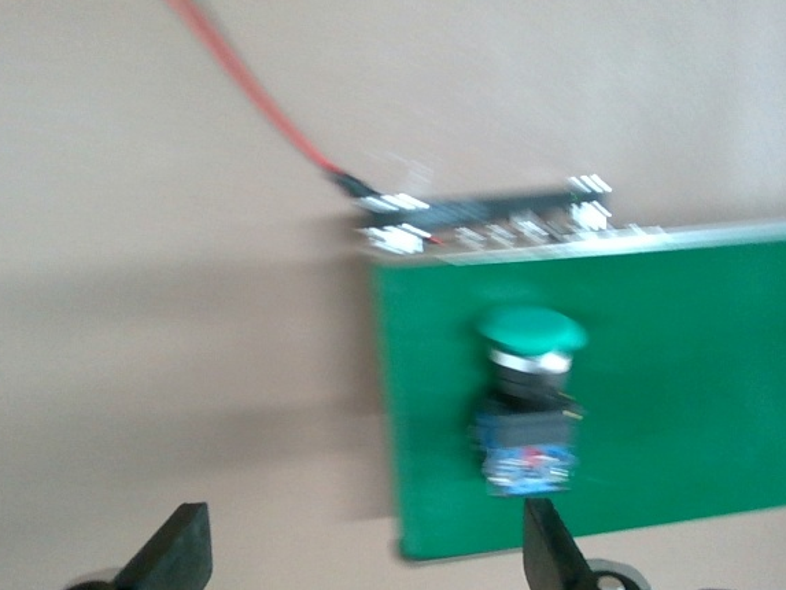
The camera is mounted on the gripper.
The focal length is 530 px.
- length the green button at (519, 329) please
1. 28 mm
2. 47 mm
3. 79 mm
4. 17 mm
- 2
